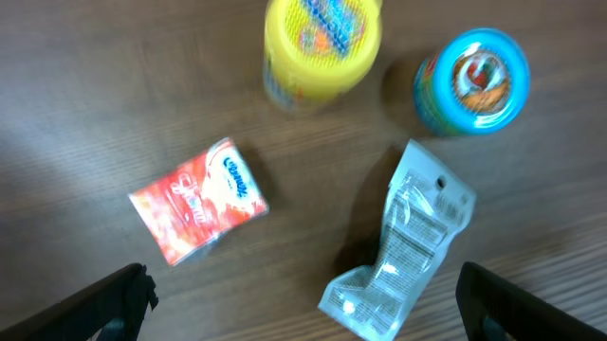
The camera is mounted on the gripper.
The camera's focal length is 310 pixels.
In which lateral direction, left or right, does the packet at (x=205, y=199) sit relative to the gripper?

Left

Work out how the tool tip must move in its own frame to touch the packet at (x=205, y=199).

Left 6.1 cm, down 2.8 cm, forward 9.4 cm

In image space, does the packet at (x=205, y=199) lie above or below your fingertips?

Above

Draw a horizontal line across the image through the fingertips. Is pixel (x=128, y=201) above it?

Yes

